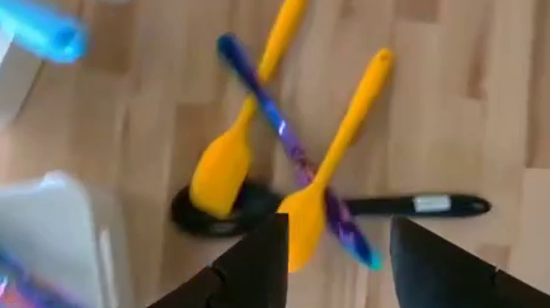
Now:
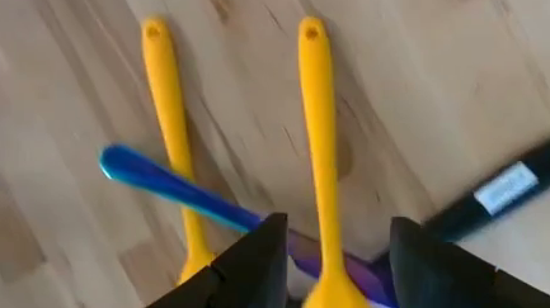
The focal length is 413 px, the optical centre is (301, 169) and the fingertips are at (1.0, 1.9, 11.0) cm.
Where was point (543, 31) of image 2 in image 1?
[494, 139]
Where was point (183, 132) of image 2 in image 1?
[276, 58]
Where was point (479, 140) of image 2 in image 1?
[431, 172]
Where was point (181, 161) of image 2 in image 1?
[264, 73]
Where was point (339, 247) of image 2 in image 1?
[327, 180]
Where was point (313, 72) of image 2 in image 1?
[372, 77]
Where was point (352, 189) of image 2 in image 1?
[351, 155]
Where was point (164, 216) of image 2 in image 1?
[228, 95]
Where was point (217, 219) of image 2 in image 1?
[265, 121]
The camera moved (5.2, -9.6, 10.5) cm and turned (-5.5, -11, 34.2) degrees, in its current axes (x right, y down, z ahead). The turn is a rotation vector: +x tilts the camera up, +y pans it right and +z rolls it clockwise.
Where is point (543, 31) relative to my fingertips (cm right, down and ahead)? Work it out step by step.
In image 1: (494, 139)
Lens distortion: small
Corrected for the turn = (494, 139) rotated by (5.5, 11, -34.2) degrees = (531, -48)
Shift in y = -48 − 31 = -79 px
Pixels from centre = -48 − 169 = -217 px
Depth = (focal length × move down − pixels from centre × move ahead) / shift = (413 × (-9.6) − (-217) × 10.5) / (-79) = (-3964.8 − (-2278.5)) / (-79) = -1686.3 / (-79) = 21.3 cm
Right of the camera ≈ 12.6 cm
Down from the camera ≈ -7.3 cm
Offset = (right, down, depth) − fingertips = (12.6, -7.3, 21.3) − (1.0, 1.9, 11.0) = (11.6, -9.2, 10.3) cm
Between the fingers? no
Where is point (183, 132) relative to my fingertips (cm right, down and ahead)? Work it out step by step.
In image 1: (276, 58)
Lens distortion: small
Corrected for the turn = (276, 58) rotated by (5.5, 11, -34.2) degrees = (280, 29)
Shift in y = 29 − 132 = -103 px
Pixels from centre = 29 − 169 = -140 px
Depth = (focal length × move down − pixels from centre × move ahead) / shift = (413 × (-9.6) − (-140) × 10.5) / (-103) = (-3964.8 − (-1470)) / (-103) = -2494.8 / (-103) = 24.2 cm
Right of the camera = (x − centre x) × depth / focal length = (183 − 301) × 24.2 / 413 = -6.9 cm
Down from the camera = (y − centre y) × depth / focal length = (132 − 169) × 24.2 / 413 = -2.2 cm
Offset = (right, down, depth) − fingertips = (-6.9, -2.2, 24.2) − (1.0, 1.9, 11.0) = (-7.9, -4.1, 13.2) cm
Between the fingers? no
